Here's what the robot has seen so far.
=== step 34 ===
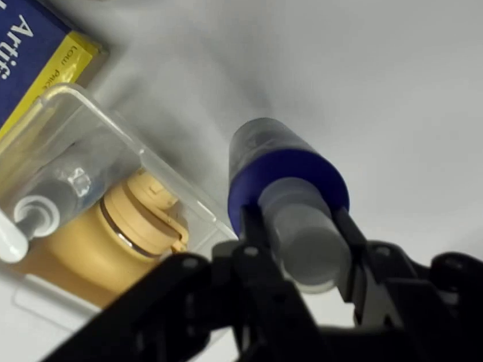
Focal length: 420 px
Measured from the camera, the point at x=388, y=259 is 12.6 centimeters away.
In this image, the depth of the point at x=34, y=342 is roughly 27.2 centimeters.
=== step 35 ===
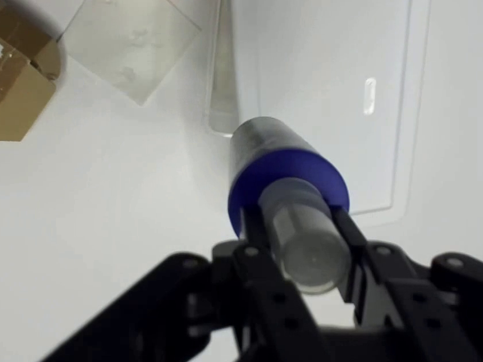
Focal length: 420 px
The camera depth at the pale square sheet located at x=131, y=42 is 50.8 centimeters.
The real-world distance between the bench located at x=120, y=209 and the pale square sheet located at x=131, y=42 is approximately 23.6 centimeters.
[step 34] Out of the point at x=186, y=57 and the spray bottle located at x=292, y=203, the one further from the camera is the point at x=186, y=57.
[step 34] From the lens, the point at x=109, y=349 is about 8.6 centimeters away.
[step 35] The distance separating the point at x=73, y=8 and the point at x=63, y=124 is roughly 14.3 centimeters.
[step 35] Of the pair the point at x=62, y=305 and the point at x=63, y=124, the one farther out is the point at x=62, y=305.
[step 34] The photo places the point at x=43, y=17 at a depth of 29.3 centimeters.
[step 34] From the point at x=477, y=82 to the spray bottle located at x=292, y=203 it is 30.0 centimeters.
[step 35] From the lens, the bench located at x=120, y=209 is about 60.5 centimeters away.
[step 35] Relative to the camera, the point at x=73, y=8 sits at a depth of 48.0 centimeters.
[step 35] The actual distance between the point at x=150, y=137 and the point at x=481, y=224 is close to 58.3 centimeters.
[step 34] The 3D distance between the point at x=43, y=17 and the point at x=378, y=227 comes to 33.3 centimeters.
